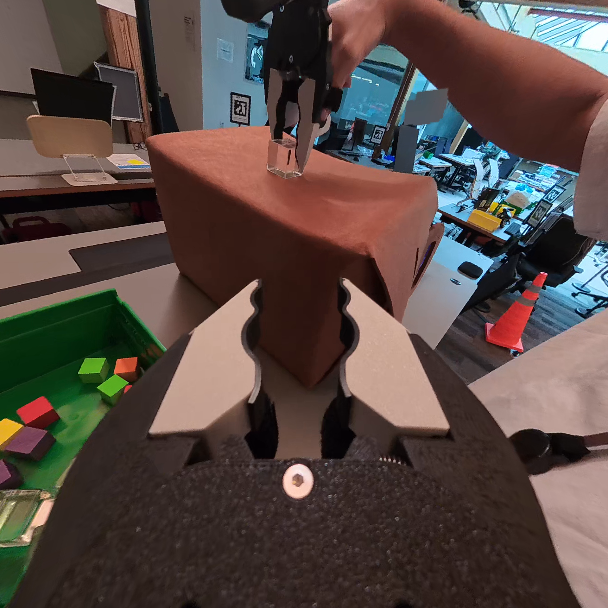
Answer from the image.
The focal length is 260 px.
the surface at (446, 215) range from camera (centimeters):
286.6
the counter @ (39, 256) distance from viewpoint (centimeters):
52.2
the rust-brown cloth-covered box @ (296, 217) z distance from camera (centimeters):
27.4
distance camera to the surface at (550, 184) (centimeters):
473.7
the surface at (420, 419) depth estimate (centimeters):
6.5
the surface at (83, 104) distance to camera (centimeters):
124.1
